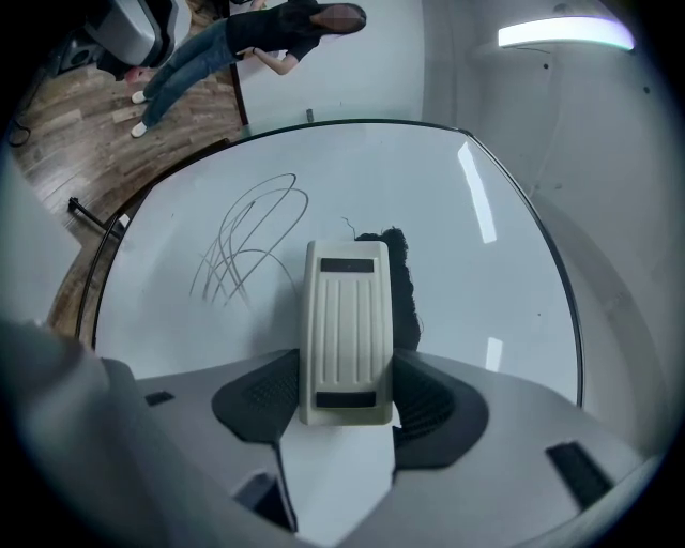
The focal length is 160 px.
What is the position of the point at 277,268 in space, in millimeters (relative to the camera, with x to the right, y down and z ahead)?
(-60, -4, 136)

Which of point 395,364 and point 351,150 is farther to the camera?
point 351,150

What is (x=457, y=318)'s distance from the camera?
0.367 ft

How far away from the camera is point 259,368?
0.197 ft

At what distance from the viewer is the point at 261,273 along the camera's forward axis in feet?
0.441

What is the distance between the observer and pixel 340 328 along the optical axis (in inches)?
3.46

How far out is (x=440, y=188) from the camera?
169mm

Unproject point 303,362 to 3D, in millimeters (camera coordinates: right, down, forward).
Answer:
(-24, 50, 82)

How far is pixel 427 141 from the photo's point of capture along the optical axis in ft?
0.728

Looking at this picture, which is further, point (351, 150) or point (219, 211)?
point (351, 150)

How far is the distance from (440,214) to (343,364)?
16.8 cm

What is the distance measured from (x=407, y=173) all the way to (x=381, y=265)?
15.8 cm

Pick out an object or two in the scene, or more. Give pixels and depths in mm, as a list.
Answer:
- cream eraser [345,320]: 89 mm

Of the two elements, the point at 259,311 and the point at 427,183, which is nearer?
the point at 259,311

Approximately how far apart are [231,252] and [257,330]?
0.286 ft

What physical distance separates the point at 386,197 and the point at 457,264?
3.93 inches

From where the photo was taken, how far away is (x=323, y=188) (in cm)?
17.4

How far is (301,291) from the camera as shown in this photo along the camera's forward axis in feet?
0.417
